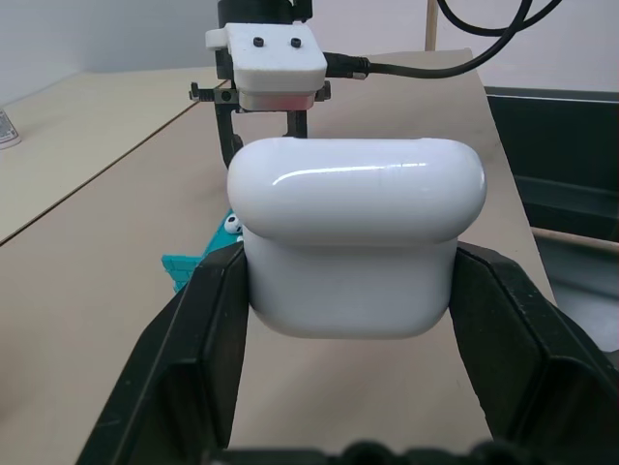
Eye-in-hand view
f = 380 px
**I need to know if the surface at (117, 167) is closer than 20 centimetres to the camera. Yes or no?**
No.

**What's the depth to the small glossy white rounded case at (353, 237)? A rough figure will do.**
The range from the camera to the small glossy white rounded case at (353, 237) is 7 centimetres.

**At what distance from the camera does the surface at (241, 41) appear? A rough figure will do.**
In this image, the depth of the surface at (241, 41) is roughly 18 centimetres.

**How much depth separates the surface at (397, 286) from the surface at (151, 122)? A rough figure will do.**
The range offset of the surface at (151, 122) beyond the surface at (397, 286) is 39 centimetres.

**In this picture, how far from the camera is the surface at (526, 354)? A rough figure will do.**
The surface at (526, 354) has a depth from the camera of 6 centimetres.

